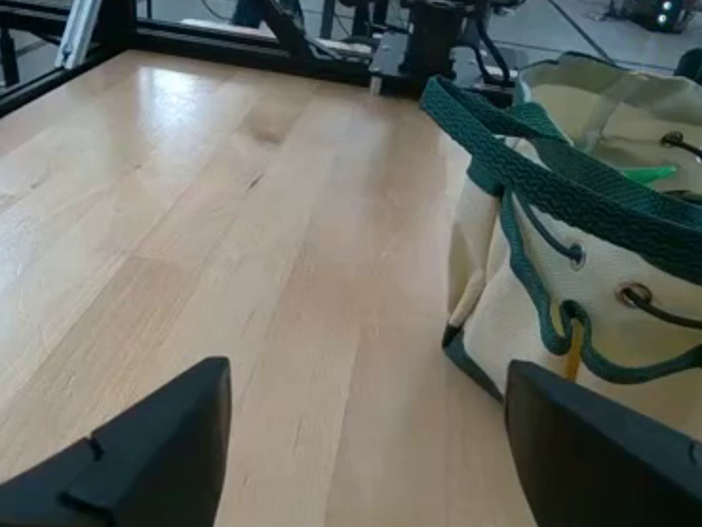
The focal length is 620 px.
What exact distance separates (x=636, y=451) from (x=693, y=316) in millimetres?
137

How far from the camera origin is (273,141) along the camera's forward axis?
0.525 m

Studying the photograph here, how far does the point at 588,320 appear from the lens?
0.213m

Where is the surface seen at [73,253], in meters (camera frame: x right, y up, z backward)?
(-0.159, 0.005, -0.344)

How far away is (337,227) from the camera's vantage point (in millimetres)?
416

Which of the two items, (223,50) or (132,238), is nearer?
(132,238)

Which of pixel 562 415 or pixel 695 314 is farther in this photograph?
pixel 695 314

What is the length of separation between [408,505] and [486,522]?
0.100 feet

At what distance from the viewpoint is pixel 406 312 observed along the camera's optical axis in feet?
1.133

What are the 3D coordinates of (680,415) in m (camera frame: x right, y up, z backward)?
(0.108, -0.050, -0.206)

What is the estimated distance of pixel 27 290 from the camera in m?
0.312

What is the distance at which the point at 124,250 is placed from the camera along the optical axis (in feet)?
1.166

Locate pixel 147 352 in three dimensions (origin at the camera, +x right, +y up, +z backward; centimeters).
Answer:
(-9.7, -4.2, -28.6)

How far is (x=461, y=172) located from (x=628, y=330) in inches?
13.17

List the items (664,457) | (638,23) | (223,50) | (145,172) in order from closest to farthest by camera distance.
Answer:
(664,457), (145,172), (223,50), (638,23)

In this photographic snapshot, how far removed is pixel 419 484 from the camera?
9.71 inches

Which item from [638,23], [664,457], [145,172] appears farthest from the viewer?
[638,23]

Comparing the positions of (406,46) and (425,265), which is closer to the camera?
(425,265)

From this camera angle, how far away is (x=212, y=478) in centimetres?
9.0

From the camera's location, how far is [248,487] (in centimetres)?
23.2

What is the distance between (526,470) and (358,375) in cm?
20.0

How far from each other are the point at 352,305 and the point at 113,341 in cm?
12.8

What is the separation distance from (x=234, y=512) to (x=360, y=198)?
27.7 cm
